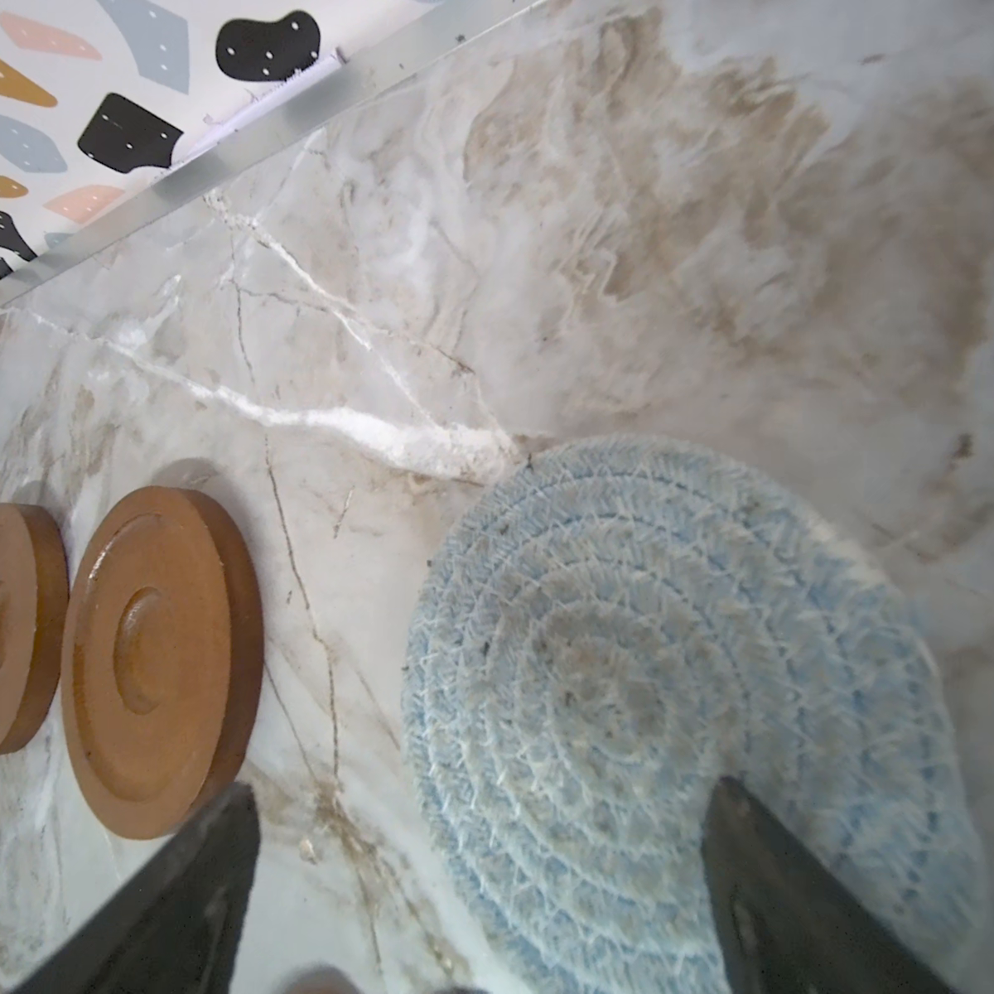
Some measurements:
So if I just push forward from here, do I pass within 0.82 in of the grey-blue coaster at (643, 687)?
No

